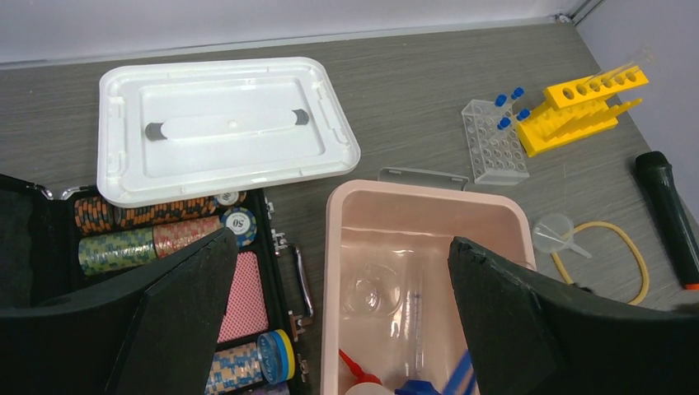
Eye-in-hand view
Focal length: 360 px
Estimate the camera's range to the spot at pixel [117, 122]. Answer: 42.0 centimetres
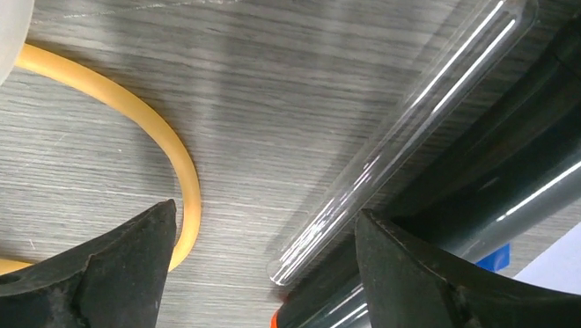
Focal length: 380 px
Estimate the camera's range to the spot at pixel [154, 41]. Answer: 11.2 centimetres
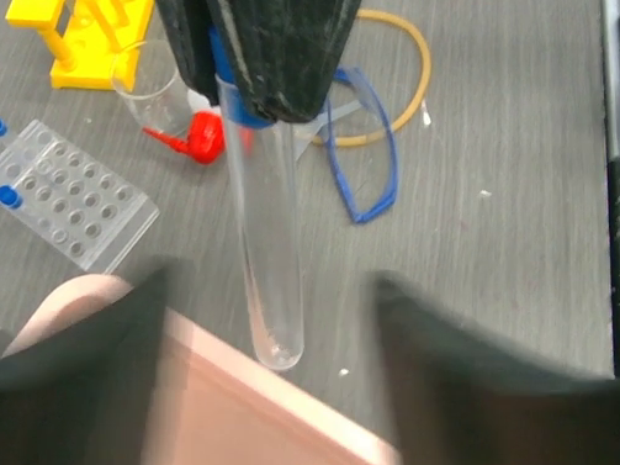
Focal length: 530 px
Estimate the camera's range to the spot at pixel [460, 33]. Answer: 50.4 centimetres
